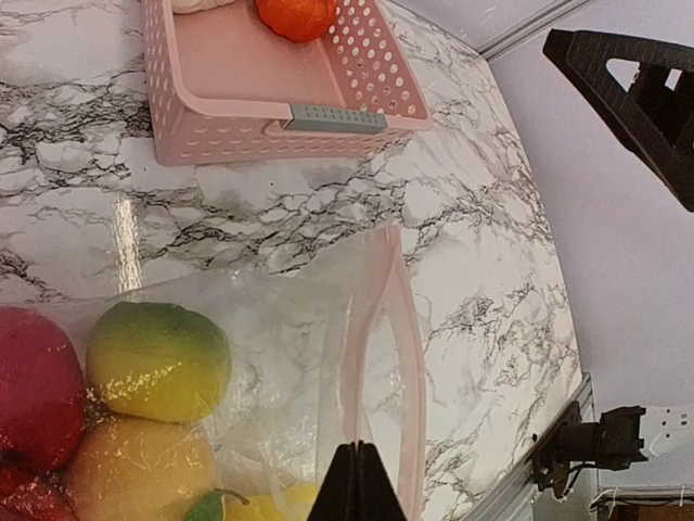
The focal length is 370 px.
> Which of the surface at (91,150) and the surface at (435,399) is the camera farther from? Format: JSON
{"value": "surface at (435,399)"}
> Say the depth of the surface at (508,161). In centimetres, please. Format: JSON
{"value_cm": 57.6}
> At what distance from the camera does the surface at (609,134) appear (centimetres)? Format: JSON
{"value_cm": 54.5}
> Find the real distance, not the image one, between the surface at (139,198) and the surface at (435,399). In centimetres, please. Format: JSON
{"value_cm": 29.6}
